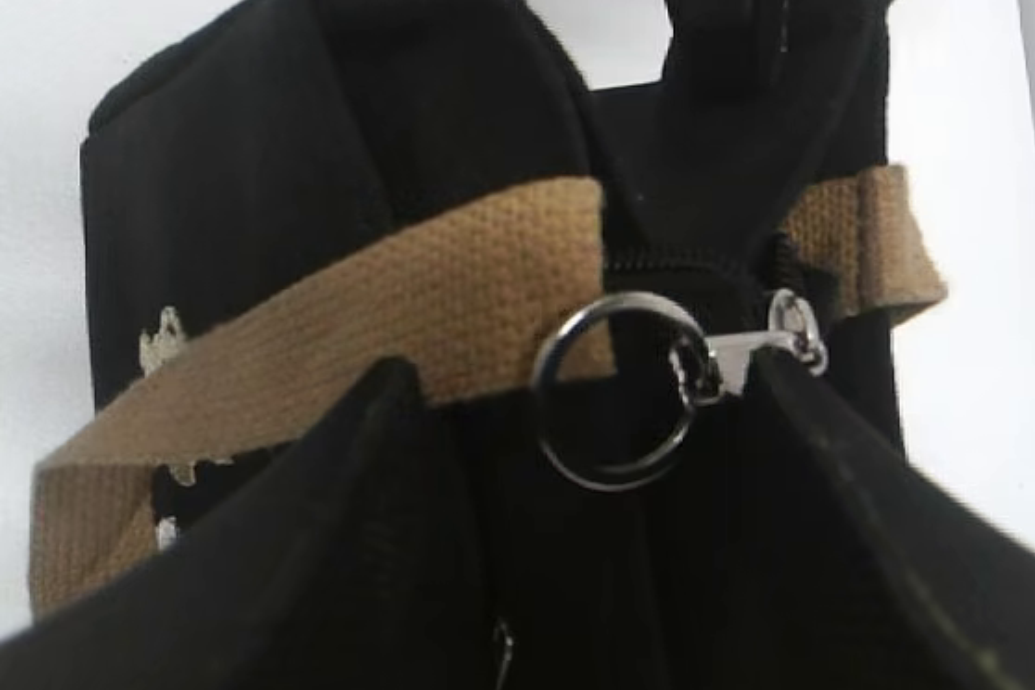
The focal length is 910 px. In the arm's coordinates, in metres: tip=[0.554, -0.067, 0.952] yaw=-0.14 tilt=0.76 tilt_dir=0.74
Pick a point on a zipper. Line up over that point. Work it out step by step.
Zipper: pixel (668, 266)
Going straight down, the gripper lands at: (589, 431)
Gap right in the image: about 0.009 m
Gap up in the image: about 0.021 m
Image right, in the arm's axes = (cos(yaw), sin(yaw)) = (cos(-0.14), sin(-0.14)) = (0.990, -0.140)
Image up, in the arm's axes = (-sin(yaw), cos(yaw)) = (0.140, 0.990)
Move = gap right * image right + gap up * image up = 0.009 * (0.990, -0.140) + 0.021 * (0.140, 0.990) = (0.012, 0.020) m
Goal = tip + move = (0.554, -0.067) + (0.012, 0.020) = (0.566, -0.047) m
Distance to move = sqrt(0.012^2 + 0.020^2) = 0.023 m
Lined up before the move (within 0.02 m)? 0.023 >= 0.02, so no
